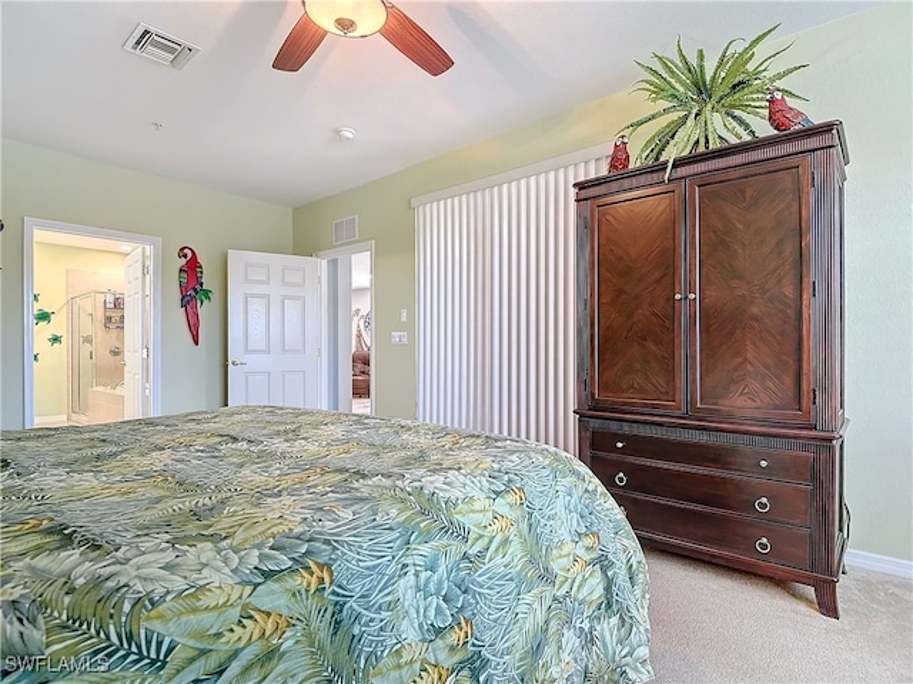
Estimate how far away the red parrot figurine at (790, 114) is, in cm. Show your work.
Edges: (769, 91), (807, 126)
True size: about 20.9 cm
Apparent size = sqrt((807 - 769)^2 + (126 - 91)^2) = 52 px
Focal length: about 500 px
Depth = focal length * true size / apparent size = 500 * 20.9 / 52 = 201.0 cm
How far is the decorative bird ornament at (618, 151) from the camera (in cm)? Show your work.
Edges: (623, 134), (614, 173)
True size: about 20.2 cm
Apparent size = sqrt((623 - 614)^2 + (173 - 134)^2) = 40 px
Depth = focal length * true size / apparent size = 500 * 20.2 / 40 = 252.5 cm
